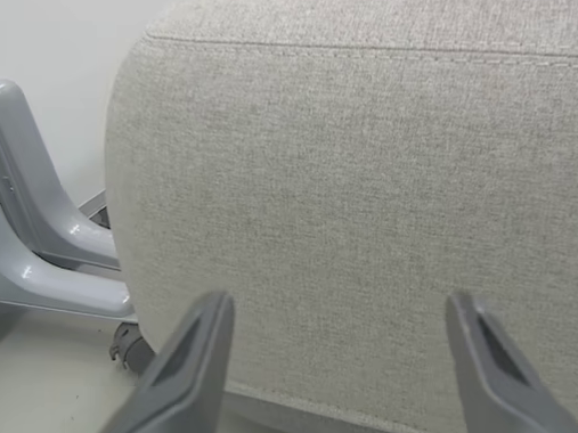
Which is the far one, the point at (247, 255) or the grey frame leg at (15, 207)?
The grey frame leg at (15, 207).
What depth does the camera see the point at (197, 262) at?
About 32.2 cm.
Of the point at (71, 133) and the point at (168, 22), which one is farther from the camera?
The point at (71, 133).
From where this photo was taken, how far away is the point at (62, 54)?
About 63.4 cm.
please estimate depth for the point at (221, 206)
About 29.5 cm.
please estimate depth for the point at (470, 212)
About 23.7 cm.
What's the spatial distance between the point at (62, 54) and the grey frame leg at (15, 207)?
About 17.1 cm.
